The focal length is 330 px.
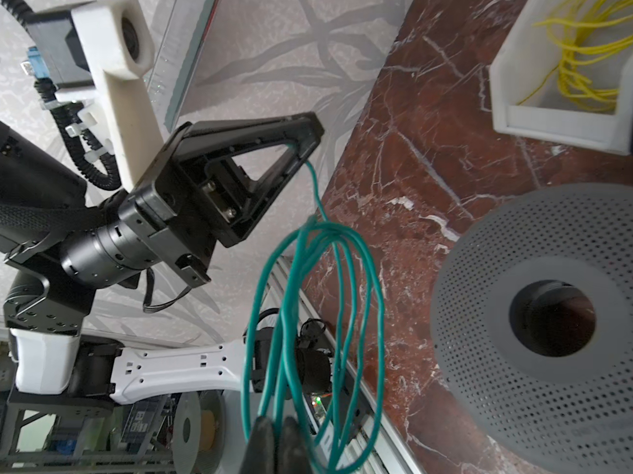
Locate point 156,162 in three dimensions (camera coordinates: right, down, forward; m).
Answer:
(-0.095, -0.041, 0.182)

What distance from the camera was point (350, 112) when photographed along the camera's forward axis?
0.736 metres

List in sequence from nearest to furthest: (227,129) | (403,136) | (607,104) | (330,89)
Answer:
(227,129) → (607,104) → (403,136) → (330,89)

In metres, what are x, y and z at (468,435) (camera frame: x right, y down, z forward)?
(0.154, 0.193, 0.362)

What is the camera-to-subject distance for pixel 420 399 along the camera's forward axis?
414mm

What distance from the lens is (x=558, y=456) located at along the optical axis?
0.815 feet

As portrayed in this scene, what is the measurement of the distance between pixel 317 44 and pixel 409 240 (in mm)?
414

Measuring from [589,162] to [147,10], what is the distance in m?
0.627

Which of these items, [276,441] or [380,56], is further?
[380,56]

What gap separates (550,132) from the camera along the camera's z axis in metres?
0.347

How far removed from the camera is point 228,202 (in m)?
0.201

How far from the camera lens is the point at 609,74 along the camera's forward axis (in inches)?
13.77

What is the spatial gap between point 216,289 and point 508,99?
642mm

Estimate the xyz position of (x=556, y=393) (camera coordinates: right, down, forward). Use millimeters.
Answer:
(169, 106, 260)

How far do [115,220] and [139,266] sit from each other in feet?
0.117

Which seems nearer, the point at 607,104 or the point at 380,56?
the point at 607,104

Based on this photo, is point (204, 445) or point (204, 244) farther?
point (204, 445)

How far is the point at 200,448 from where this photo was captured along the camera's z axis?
2.453ft

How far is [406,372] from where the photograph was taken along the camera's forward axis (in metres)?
0.439

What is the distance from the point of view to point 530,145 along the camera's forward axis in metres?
0.394

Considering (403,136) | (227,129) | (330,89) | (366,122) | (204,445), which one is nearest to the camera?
(227,129)

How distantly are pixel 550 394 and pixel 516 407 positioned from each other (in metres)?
0.026

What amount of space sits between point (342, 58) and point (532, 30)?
397 mm
